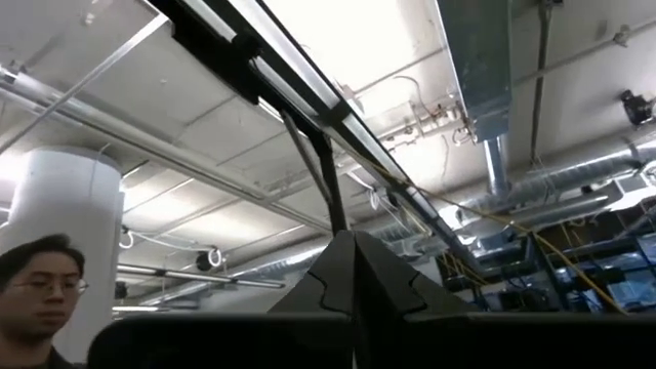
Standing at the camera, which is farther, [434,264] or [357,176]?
[434,264]

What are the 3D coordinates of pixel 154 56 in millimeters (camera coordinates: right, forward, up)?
(-1144, 2205, 869)

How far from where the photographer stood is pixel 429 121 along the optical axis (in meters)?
3.122

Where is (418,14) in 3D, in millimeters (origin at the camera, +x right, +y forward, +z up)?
(625, 2200, 1146)

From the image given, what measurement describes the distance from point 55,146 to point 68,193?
43.0 centimetres

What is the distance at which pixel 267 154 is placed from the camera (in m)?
3.440

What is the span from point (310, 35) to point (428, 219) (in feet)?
7.321

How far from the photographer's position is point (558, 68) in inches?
111.78

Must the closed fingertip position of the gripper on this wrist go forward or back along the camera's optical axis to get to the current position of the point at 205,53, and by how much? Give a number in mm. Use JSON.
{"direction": "forward", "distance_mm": 568}

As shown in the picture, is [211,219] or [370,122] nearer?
[370,122]

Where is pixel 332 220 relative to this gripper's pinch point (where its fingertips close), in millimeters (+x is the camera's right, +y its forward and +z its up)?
(11, 861, -82)

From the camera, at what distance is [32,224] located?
2.387 m

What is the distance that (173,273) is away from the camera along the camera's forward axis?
431.7 centimetres

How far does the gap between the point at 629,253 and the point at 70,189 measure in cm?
725.9

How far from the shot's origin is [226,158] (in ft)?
11.056

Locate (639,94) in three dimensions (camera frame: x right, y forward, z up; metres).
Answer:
(3.254, 3.408, 0.951)

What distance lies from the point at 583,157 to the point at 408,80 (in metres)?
3.032

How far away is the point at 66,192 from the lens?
8.481 feet

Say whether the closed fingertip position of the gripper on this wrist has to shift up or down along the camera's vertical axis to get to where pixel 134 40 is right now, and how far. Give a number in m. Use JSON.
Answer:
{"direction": "up", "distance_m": 0.684}

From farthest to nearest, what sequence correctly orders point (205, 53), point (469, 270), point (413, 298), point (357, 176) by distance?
1. point (469, 270)
2. point (357, 176)
3. point (205, 53)
4. point (413, 298)

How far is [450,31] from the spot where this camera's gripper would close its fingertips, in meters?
2.140

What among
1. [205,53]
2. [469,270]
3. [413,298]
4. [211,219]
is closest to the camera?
[413,298]

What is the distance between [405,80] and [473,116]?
2.055ft

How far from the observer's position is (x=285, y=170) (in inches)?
146.99

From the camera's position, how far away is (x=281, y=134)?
10.576ft

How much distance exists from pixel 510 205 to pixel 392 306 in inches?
216.90

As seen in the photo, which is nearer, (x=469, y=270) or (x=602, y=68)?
(x=602, y=68)
